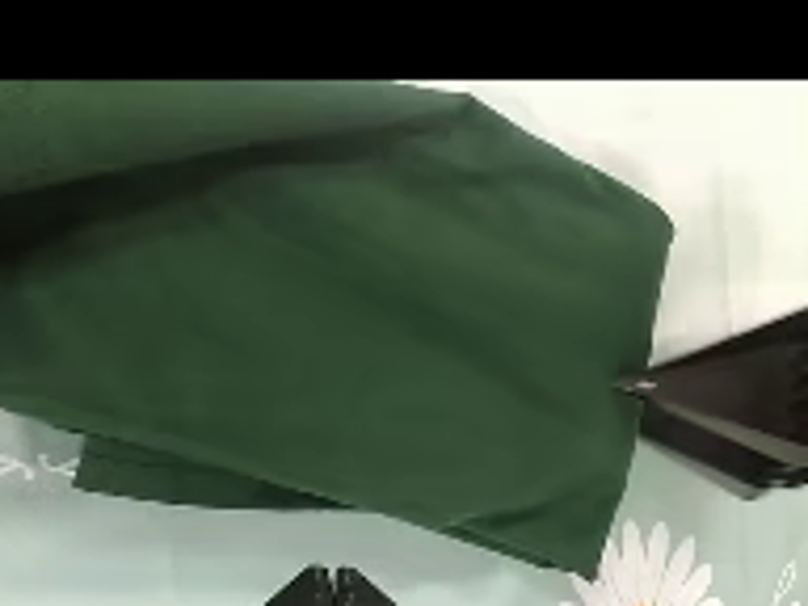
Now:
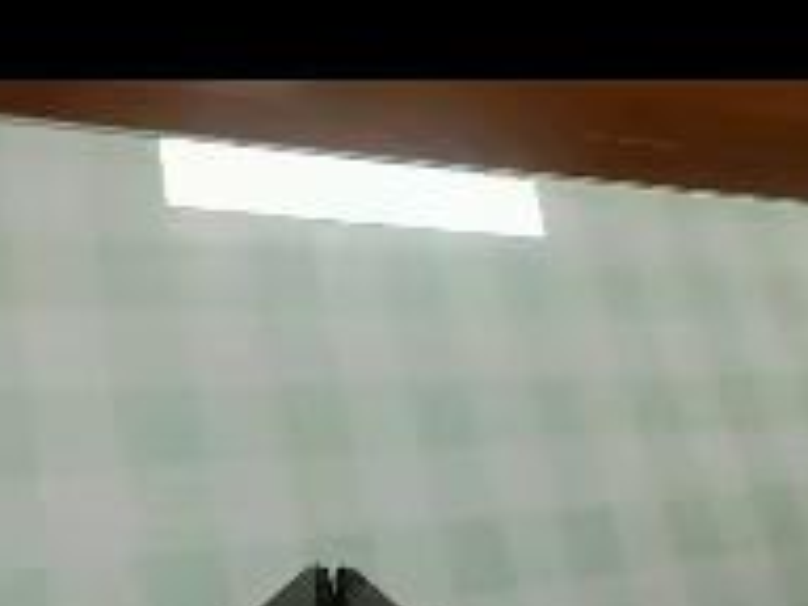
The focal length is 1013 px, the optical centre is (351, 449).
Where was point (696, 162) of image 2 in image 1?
out of view
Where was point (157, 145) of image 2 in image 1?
out of view
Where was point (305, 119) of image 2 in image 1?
out of view
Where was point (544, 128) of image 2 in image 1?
out of view
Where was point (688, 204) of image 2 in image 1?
out of view
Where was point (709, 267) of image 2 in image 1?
out of view
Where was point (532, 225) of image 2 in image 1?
out of view
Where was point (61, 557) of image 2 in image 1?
out of view
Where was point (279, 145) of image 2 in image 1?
out of view
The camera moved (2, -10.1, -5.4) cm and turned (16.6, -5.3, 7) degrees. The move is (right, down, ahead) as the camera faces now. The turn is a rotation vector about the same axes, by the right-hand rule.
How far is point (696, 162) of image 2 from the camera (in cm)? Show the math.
In image 1: out of view, so can't triangulate
Depth ≈ 69.7 cm
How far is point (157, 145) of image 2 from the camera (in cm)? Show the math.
In image 1: out of view, so can't triangulate
Depth ≈ 50.5 cm
